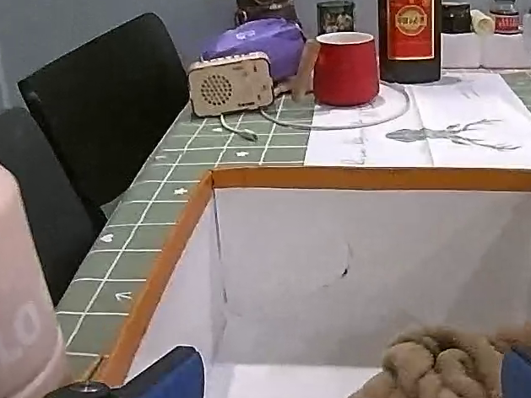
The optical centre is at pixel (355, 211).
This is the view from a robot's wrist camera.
Q1. What is the position of the red mug expressed in the camera frame? Axes: x right, y down, z forward. Answer in m.
A1. -0.014, -0.171, 0.823

